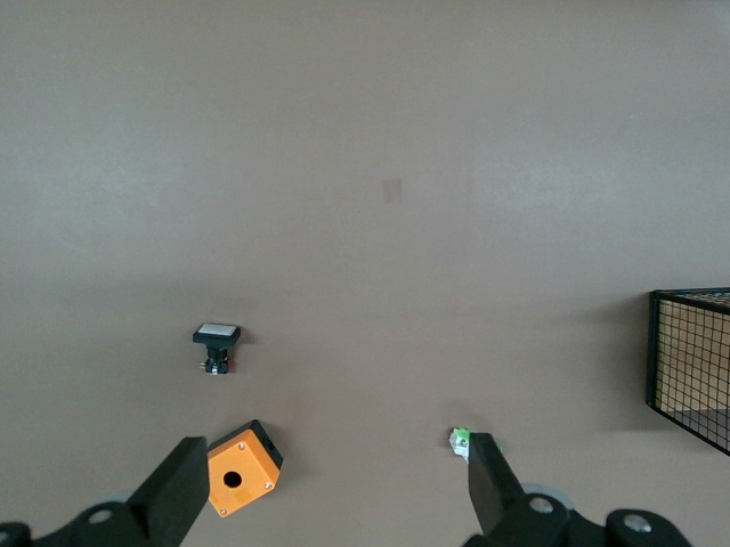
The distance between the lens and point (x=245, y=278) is 22.0 in.
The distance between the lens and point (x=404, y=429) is 23.1 in.
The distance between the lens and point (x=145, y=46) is 20.5 in.
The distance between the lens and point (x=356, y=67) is 20.8 in.
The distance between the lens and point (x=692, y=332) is 20.3 in.
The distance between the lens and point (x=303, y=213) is 21.6 in.
